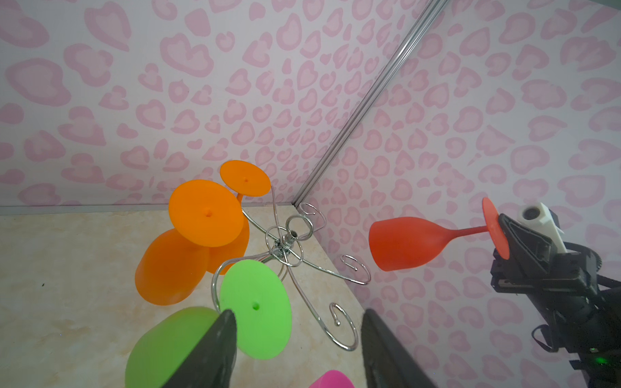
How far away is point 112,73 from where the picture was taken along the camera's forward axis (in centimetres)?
38.4

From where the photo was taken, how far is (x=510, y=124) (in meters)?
0.643

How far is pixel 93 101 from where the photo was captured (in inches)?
15.42

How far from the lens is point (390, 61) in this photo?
0.797 meters

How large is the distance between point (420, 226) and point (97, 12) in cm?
58.8

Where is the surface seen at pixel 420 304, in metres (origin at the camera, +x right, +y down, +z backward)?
(0.350, 0.331, -0.763)

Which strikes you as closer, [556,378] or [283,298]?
[283,298]

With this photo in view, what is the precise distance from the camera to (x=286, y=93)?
0.640 m

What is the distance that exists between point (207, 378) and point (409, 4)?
2.966ft

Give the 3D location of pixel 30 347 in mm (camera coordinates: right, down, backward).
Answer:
(-405, 208, -305)

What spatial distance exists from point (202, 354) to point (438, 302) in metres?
0.834

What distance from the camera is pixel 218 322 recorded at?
0.269 ft

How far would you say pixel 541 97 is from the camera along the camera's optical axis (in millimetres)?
609

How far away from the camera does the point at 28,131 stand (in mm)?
362

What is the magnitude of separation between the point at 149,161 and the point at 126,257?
20.9cm

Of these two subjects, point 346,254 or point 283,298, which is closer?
point 283,298

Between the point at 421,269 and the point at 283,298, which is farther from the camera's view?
the point at 421,269
